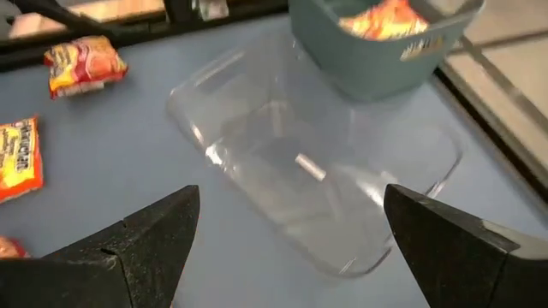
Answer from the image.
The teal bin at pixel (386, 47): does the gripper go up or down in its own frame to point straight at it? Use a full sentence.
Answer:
In the tool frame, pointing straight at the teal bin at pixel (386, 47) requires the gripper to move up.
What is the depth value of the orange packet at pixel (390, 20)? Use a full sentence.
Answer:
The scene depth at the orange packet at pixel (390, 20) is 0.374 meters.
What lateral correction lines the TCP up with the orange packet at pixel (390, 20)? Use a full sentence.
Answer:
Centering the tool tip on the orange packet at pixel (390, 20) calls for a sideways translation of 0.148 meters to the right.
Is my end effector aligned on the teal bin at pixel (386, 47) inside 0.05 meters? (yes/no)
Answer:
No
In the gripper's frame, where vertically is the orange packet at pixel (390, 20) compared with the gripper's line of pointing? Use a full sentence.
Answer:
From the hand camera's perspective, the orange packet at pixel (390, 20) is offset from the gripper centerline by 0.092 meters up.
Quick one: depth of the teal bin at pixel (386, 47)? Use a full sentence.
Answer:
The teal bin at pixel (386, 47) appears at a camera distance of 0.310 meters.
